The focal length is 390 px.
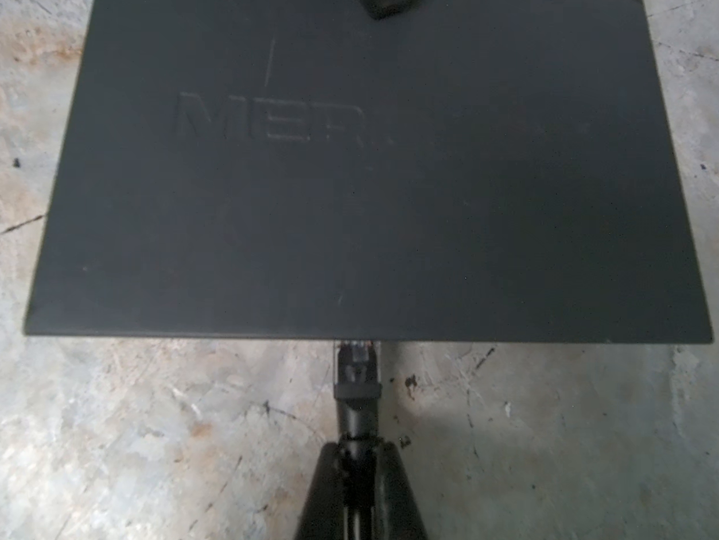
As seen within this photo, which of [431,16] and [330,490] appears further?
[431,16]

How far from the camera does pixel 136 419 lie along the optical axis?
103 mm

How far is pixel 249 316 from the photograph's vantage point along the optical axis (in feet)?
0.29

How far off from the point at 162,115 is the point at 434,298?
0.269 feet

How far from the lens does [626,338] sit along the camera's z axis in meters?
0.10

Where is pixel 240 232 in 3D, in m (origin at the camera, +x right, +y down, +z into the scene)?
(-0.029, -0.009, 0.094)

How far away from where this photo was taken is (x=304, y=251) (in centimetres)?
9.5

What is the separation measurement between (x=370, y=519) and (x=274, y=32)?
11.5cm

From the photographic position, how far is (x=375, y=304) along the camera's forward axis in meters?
0.09

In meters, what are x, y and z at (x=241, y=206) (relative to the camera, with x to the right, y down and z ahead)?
(-0.029, -0.015, 0.096)

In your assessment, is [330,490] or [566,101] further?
[566,101]

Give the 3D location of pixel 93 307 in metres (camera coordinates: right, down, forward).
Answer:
(-0.058, 0.007, 0.085)

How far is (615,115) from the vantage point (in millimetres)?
113

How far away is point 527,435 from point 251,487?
2.98 inches

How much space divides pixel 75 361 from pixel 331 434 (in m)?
0.07

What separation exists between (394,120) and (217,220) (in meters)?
0.05

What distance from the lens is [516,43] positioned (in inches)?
4.52

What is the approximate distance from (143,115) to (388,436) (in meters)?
0.10

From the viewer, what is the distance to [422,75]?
10.9cm

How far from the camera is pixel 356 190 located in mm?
100
